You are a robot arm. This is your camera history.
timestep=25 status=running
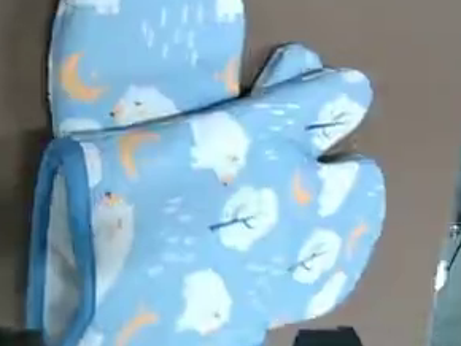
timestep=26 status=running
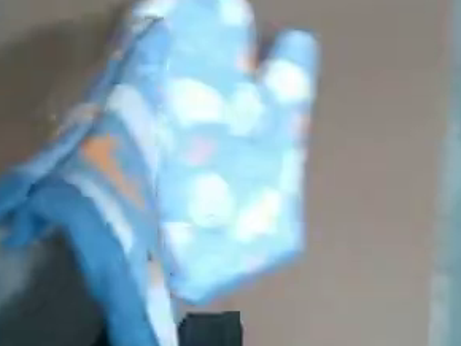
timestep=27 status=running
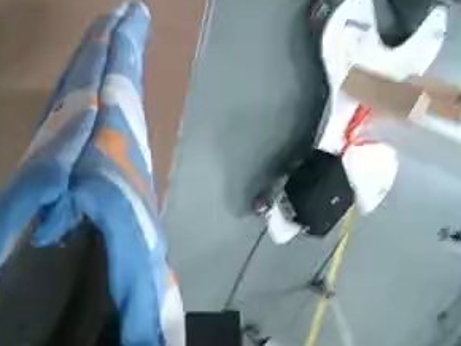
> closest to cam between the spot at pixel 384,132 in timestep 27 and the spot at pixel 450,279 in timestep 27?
The spot at pixel 384,132 in timestep 27.
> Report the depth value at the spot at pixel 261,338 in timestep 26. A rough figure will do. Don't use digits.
Six hundred eleven millimetres.
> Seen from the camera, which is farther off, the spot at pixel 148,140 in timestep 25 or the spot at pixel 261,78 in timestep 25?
The spot at pixel 261,78 in timestep 25.
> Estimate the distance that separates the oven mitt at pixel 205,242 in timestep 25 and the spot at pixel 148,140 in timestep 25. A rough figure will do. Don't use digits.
Sixty-nine millimetres.
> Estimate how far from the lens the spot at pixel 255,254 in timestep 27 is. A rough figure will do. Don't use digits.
Two thousand two hundred fifty-eight millimetres.
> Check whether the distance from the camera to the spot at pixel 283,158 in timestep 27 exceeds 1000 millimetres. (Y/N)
Y.
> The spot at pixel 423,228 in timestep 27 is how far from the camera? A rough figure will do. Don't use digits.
Three thousand five hundred sixty-two millimetres.
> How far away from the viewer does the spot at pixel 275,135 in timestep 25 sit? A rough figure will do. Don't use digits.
Three hundred forty-one millimetres.
